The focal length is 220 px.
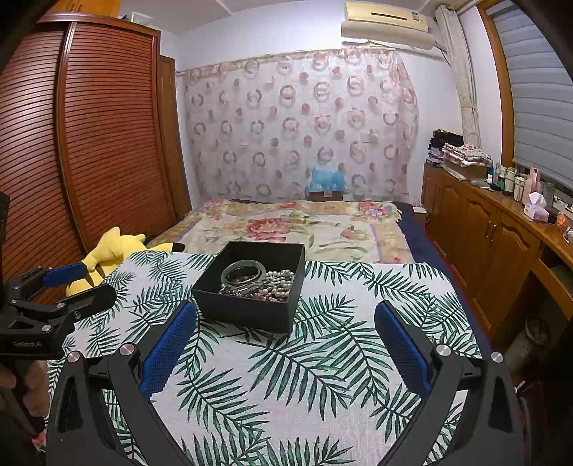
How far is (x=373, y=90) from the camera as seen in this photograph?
1.53 metres

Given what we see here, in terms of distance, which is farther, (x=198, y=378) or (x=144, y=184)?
(x=144, y=184)

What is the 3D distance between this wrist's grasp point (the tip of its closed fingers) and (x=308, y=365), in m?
0.14

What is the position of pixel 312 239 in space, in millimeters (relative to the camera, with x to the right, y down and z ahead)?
(128, -9, 1064)

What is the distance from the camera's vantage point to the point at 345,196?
2051 mm

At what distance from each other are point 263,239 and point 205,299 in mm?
844

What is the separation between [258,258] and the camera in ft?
1.18

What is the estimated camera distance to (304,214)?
1.32 meters

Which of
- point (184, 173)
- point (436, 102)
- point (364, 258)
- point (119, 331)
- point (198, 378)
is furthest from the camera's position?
point (184, 173)

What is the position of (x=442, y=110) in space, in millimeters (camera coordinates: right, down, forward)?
(1501, -1258, 1425)

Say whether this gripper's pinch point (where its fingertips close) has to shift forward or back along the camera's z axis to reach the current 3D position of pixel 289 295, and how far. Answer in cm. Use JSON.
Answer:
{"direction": "forward", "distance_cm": 11.3}

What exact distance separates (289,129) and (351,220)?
1191 mm

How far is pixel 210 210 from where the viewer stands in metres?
1.42

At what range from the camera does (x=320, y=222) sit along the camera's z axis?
1.22 m

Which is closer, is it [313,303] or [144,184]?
[313,303]

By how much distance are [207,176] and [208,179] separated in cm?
2.9

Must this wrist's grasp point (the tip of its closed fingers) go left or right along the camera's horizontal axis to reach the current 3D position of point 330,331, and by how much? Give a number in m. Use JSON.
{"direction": "right", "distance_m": 0.056}

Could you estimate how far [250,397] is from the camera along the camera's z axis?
18.6 centimetres

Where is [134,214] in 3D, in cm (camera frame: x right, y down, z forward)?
(-84.6, -15.3, 102.6)

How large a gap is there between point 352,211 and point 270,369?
122.4cm

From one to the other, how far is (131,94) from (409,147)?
7.275 feet

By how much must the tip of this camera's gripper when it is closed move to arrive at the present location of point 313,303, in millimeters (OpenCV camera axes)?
(38, 50, 175)

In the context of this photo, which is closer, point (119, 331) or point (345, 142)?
point (119, 331)

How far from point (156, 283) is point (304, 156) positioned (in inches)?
74.56

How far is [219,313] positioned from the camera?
0.885ft

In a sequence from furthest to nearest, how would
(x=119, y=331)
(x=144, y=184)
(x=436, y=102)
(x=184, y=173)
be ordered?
1. (x=184, y=173)
2. (x=436, y=102)
3. (x=144, y=184)
4. (x=119, y=331)

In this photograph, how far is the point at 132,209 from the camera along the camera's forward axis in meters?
1.00
